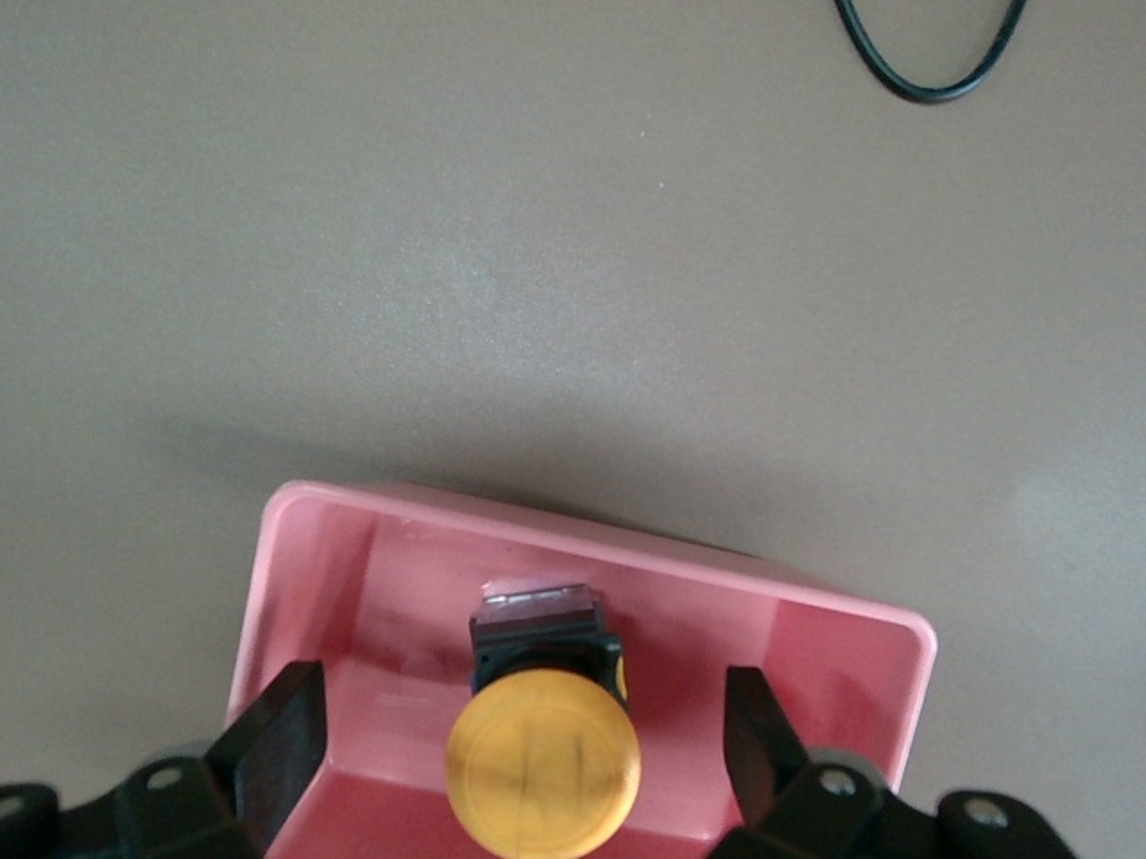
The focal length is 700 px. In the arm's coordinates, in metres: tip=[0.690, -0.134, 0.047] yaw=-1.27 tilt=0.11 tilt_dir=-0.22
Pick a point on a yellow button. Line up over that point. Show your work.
Yellow button: pixel (543, 752)
Where the gripper would land: (531, 684)
Offset right in the picture ≈ 0.003 m
Offset up in the picture ≈ -0.001 m
Picture right, in the arm's axes = (cos(yaw), sin(yaw)) = (cos(-1.27), sin(-1.27)) = (0.296, -0.955)
Picture up, in the arm's axes = (-sin(yaw), cos(yaw)) = (0.955, 0.296)
Move = offset right × picture right + offset up × picture up = 0.003 × (0.296, -0.955) + (-0.001) × (0.955, 0.296) = (0.000, -0.003) m
Goal = tip + move = (0.690, -0.134) + (0.000, -0.003) = (0.690, -0.137) m
Length of the move = √(0.000² + (-0.003)²) = 0.003 m
Lined up to begin with (within 0.02 m)? 0.003 < 0.02, so yes
